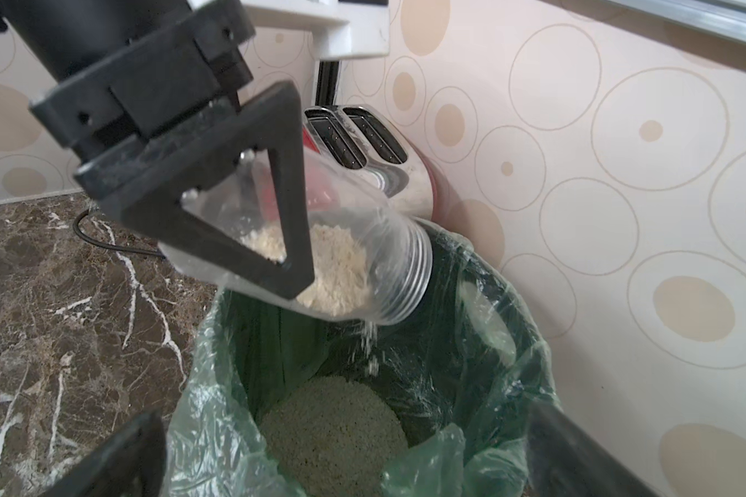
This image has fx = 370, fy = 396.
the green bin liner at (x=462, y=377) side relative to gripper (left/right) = right
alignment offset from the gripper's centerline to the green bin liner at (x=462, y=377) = right by 9.2cm, down by 15.2cm
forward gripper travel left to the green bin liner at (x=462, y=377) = 14.7cm
